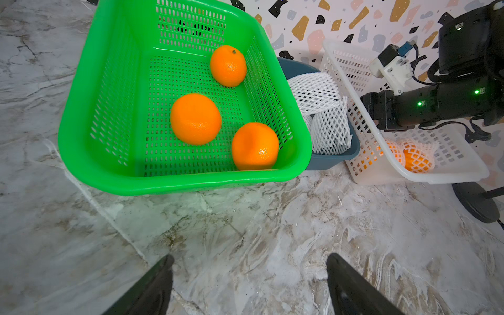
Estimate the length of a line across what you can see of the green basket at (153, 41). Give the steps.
Actual size ≈ 26.0 cm
Opposite edges: (68, 97), (293, 97)
Size in pixels = 293 - 68 = 225 px
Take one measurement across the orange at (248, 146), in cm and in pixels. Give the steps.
Actual size ≈ 6.9 cm
Opposite edges: (231, 147), (278, 145)
Size in pixels = √((278 - 231)² + (147 - 145)²) = 47 px
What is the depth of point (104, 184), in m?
0.15
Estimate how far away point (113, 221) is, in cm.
21.1
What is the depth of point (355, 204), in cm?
33.4
